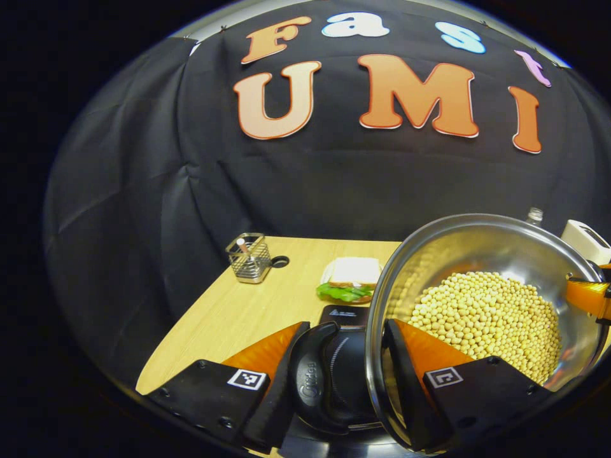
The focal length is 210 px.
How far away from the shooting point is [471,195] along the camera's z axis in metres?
0.470

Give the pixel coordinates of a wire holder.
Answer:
[248, 257]

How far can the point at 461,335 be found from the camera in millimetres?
114

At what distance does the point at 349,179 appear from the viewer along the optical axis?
57.9 cm

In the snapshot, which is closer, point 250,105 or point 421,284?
point 421,284

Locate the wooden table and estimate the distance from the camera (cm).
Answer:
(240, 312), 40.1 cm

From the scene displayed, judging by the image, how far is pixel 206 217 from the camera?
2.480ft

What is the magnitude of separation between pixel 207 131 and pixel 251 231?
501mm

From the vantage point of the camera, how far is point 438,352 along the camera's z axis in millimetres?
70

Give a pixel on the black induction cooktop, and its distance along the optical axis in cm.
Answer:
(343, 315), 30.9 cm

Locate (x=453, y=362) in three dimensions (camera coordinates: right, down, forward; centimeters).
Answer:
(6.6, 7.4, 5.6)

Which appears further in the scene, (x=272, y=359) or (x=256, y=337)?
(x=256, y=337)

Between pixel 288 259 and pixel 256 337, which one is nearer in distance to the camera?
pixel 256 337

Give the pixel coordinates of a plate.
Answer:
[325, 277]

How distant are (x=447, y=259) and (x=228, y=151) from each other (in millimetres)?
737

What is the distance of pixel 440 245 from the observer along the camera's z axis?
0.544 feet

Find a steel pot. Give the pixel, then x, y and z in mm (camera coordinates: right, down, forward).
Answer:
[477, 245], at (190, 21, 167)

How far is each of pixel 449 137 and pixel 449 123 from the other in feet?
0.159

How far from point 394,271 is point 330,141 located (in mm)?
512

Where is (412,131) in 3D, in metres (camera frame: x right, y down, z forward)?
(0.277, -0.309, 0.438)

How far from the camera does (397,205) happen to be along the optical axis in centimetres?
57.7

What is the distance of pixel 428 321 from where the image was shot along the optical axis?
0.469 ft
